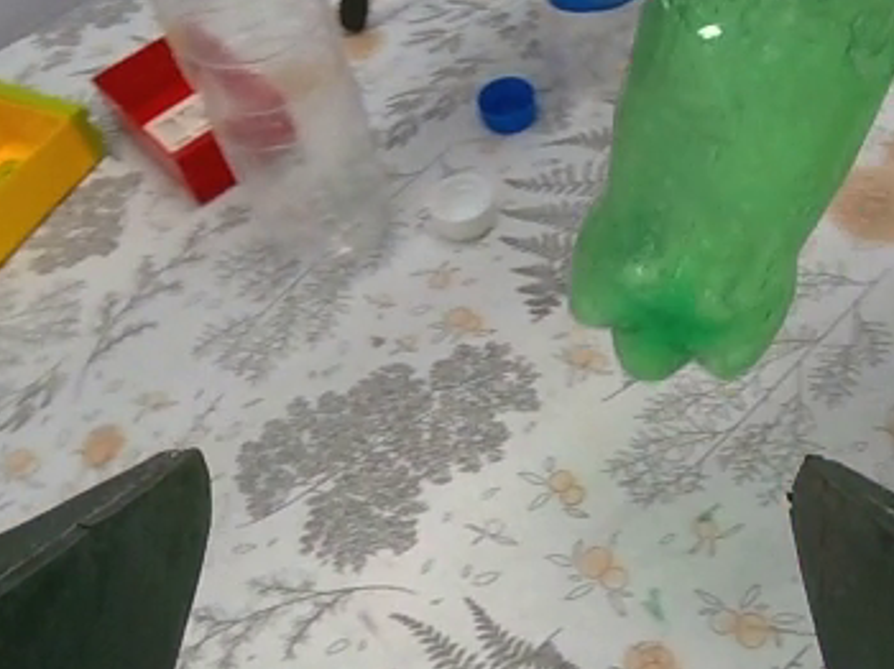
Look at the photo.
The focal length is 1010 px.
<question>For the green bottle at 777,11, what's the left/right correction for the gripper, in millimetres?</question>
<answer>right by 58 mm</answer>
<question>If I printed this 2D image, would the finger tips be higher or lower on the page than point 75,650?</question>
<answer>higher</answer>
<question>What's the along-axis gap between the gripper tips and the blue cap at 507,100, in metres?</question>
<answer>around 0.347 m</answer>
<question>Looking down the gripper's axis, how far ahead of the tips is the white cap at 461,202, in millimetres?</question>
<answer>around 276 mm</answer>
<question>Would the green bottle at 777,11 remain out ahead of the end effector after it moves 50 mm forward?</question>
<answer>yep</answer>
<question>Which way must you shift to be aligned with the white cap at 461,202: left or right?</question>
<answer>left</answer>
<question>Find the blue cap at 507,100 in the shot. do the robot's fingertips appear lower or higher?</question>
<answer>lower</answer>
